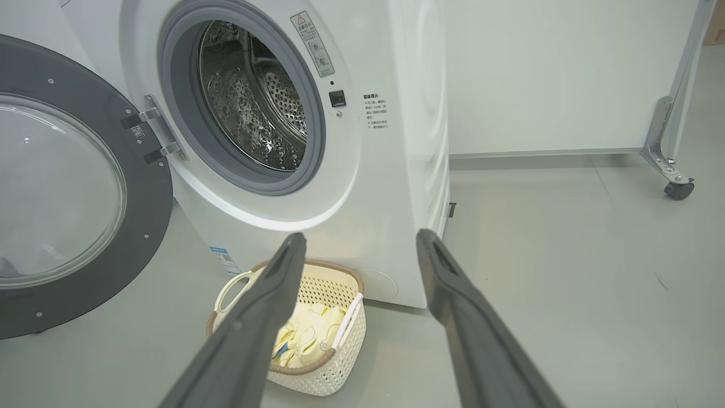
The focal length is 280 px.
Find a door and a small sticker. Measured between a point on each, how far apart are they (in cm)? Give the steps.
Door: at (153, 226), depth ≈ 55.7 cm
Small sticker: at (137, 131), depth ≈ 51.4 cm
Difference in the image plane ≈ 17.8 cm
Depth difference = 55.7 - 51.4 = 4.3 cm
Distance = √(difference in the image plane² + depth difference²) = √(17.8² + 4.3²) = 18.3 cm
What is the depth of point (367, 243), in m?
0.530
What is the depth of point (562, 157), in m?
1.003
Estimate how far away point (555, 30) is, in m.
0.752
